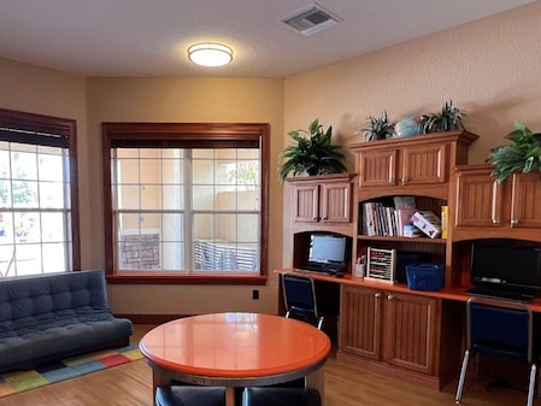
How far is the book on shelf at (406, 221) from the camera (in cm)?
343.6
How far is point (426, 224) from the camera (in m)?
3.322
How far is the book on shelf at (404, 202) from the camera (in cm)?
350.3
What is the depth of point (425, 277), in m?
3.160
